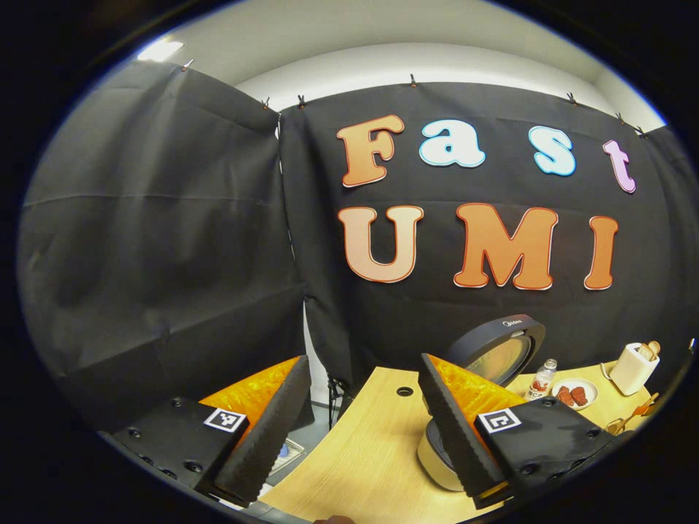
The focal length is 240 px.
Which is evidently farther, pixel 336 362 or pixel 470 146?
pixel 336 362

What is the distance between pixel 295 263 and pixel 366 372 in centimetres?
73.4

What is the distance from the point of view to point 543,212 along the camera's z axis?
0.56 meters

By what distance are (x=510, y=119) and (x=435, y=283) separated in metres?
0.78

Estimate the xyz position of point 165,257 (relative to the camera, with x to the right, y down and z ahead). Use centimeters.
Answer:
(-46.1, -1.5, 44.8)

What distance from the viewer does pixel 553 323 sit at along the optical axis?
0.57 metres

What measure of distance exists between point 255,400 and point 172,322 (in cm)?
53.9

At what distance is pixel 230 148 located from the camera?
652mm

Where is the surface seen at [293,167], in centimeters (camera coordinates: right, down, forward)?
(-24.7, -47.0, 92.0)

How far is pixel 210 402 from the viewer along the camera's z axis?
0.08 metres

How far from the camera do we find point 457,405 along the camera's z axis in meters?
0.08

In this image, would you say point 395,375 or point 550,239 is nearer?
point 550,239

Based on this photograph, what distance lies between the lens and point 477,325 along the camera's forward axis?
72.3 centimetres

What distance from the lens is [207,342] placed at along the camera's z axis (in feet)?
1.73

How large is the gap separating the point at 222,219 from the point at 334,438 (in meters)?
0.79

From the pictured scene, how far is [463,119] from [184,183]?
0.95 meters

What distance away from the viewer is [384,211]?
0.81 meters

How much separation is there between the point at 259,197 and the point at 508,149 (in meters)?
0.93

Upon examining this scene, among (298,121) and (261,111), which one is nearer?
(261,111)

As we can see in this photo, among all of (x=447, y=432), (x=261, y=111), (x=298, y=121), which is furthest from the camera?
(x=298, y=121)

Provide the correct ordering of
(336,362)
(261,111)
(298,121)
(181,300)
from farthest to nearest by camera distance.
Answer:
1. (336,362)
2. (298,121)
3. (261,111)
4. (181,300)

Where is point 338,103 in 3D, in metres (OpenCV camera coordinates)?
(-0.058, -0.797, 0.806)

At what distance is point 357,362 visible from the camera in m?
1.12
